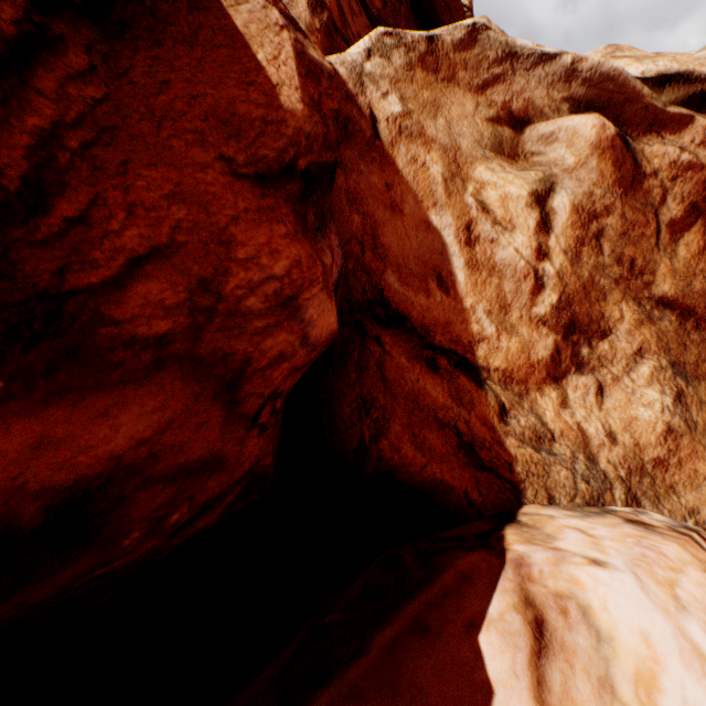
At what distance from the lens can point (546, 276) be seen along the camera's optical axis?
6.36 m

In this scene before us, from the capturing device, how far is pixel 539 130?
6.75 m

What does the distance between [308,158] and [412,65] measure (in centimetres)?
467

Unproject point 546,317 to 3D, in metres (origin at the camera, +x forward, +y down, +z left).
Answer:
(6.42, -0.65, -3.52)

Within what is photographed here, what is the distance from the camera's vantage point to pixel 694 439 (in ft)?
21.6

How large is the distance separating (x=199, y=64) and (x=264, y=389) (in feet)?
9.59

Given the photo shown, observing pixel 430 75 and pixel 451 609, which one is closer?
pixel 451 609

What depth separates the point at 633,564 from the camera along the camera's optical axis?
422cm

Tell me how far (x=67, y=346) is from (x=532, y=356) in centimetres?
661

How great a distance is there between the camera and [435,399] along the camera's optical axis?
230 inches

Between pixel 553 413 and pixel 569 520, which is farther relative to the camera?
pixel 553 413

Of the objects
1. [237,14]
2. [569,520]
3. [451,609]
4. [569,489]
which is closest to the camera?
[237,14]

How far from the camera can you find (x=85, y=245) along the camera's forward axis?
92.2 inches

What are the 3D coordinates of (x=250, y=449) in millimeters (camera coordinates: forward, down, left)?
(3840, 1050, 1110)

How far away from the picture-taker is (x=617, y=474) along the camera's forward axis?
6.46 m

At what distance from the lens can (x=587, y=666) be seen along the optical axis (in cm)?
330

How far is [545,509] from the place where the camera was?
5875 mm

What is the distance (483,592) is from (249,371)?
138 inches

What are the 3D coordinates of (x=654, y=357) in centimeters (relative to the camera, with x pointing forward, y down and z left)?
(674, 9, -576)

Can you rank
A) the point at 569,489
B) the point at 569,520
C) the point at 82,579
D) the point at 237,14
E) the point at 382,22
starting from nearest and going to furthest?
the point at 82,579 → the point at 237,14 → the point at 569,520 → the point at 569,489 → the point at 382,22

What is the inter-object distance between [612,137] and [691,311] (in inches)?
147

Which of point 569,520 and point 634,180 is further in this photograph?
point 634,180

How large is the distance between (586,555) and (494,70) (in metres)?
8.21
